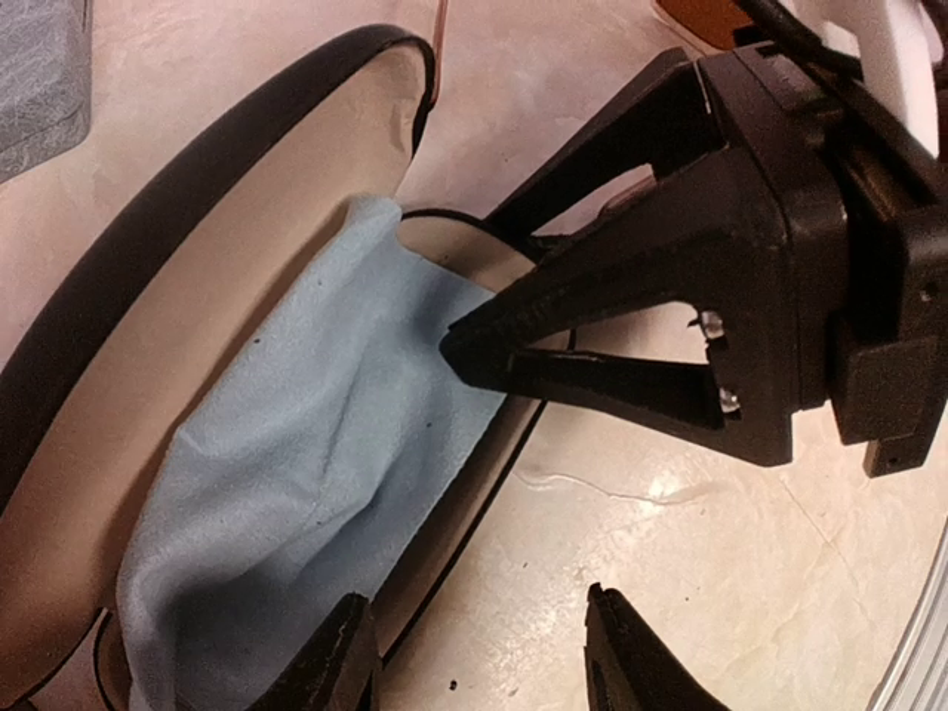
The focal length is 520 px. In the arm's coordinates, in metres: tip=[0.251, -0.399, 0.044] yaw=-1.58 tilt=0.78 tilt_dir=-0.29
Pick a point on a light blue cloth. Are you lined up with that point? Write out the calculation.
Light blue cloth: at (314, 459)
Spot straight below the gripper: (445, 589)
Error right in the image ~ -0.033 m
Error up in the image ~ 0.033 m
Image right, in the arm's axes = (cos(yaw), sin(yaw)) = (cos(-1.58), sin(-1.58)) = (-0.009, -1.000)
Image up, in the arm's axes = (-sin(yaw), cos(yaw)) = (1.000, -0.009)
Move = error right * image right + error up * image up = -0.033 * (-0.009, -1.000) + 0.033 * (1.000, -0.009) = (0.033, 0.033) m
Target = tip + move = (0.251, -0.399) + (0.033, 0.033) = (0.284, -0.366) m
Length of the move = sqrt(0.033**2 + 0.033**2) = 0.047 m
Lined up (within 0.02 m)? 0.047 >= 0.02, so no
